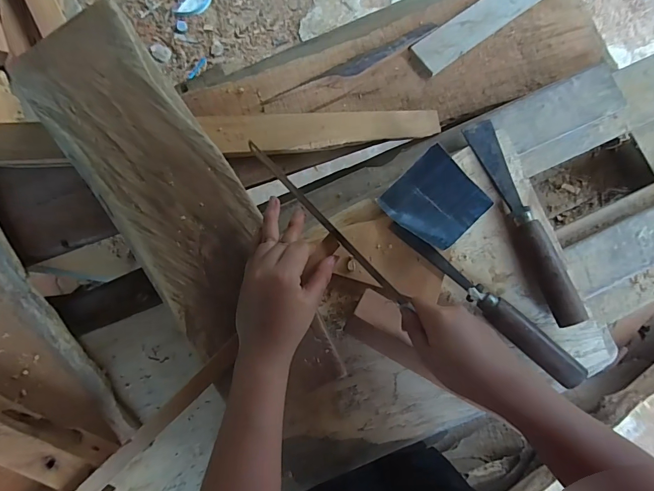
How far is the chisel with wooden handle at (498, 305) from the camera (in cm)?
42.1
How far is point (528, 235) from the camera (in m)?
0.42
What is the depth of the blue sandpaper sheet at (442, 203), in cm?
43.2
